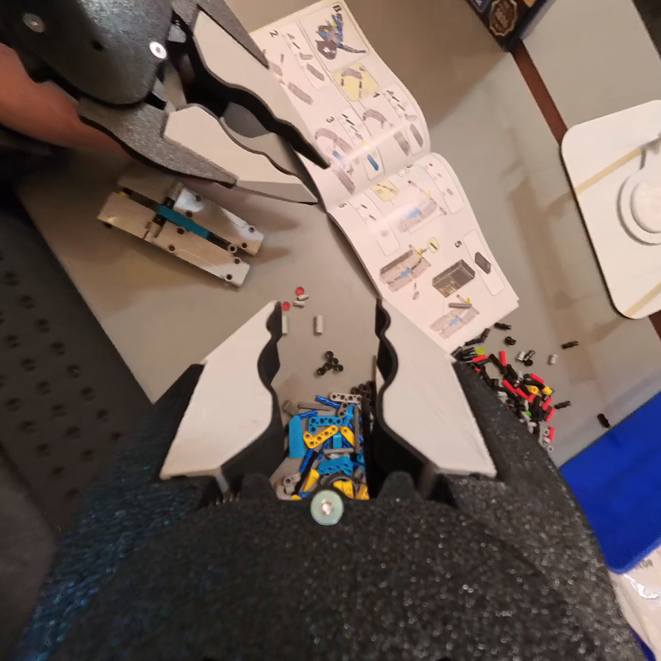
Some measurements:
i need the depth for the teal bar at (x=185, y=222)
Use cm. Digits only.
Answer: 22.7
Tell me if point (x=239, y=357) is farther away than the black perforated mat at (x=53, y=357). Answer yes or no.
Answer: No.
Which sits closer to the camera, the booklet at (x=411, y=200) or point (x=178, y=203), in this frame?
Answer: point (x=178, y=203)
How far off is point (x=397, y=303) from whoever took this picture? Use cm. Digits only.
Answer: 27.5
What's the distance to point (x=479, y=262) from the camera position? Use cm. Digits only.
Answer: 28.9
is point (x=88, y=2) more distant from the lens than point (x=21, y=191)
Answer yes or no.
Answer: No.
